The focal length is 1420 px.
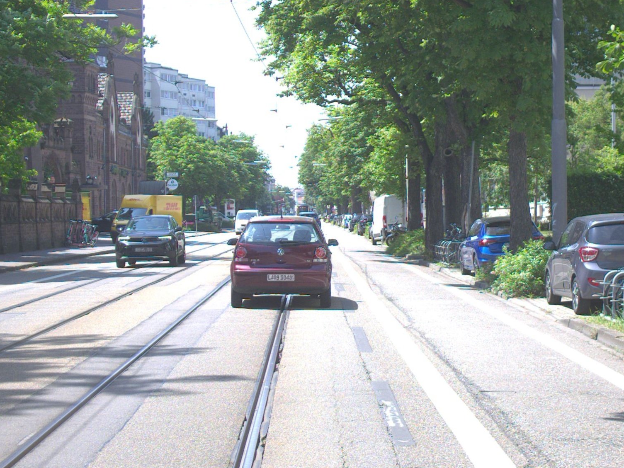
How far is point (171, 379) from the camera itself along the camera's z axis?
43.5ft

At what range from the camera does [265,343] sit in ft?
53.5

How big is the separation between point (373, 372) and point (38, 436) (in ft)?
14.5

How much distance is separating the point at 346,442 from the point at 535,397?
284 centimetres

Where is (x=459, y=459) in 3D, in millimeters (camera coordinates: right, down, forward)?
(930, 1412, 8923)

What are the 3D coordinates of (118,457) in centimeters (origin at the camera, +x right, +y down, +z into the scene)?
(-121, 140, 894)

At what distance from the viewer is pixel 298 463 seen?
8708mm

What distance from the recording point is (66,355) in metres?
15.4

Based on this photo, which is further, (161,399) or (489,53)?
(489,53)

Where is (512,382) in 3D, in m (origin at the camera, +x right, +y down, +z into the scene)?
(1.82, 1.34, 12.88)

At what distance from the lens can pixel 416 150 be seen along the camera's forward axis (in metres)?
60.3

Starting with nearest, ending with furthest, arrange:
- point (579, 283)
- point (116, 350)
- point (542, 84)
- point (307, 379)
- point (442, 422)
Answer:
point (442, 422)
point (307, 379)
point (116, 350)
point (579, 283)
point (542, 84)

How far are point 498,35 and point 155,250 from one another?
1666 cm

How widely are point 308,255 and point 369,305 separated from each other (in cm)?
183

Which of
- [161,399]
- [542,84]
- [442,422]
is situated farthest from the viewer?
[542,84]

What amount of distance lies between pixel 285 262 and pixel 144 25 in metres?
30.9

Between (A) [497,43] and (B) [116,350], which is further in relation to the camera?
(A) [497,43]

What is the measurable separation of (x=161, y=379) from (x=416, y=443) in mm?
4242

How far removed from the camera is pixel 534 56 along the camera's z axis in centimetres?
2802

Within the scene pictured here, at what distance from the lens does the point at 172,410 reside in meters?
11.1

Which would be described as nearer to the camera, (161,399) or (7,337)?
(161,399)

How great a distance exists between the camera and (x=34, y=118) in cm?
5272

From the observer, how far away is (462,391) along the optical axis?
483 inches
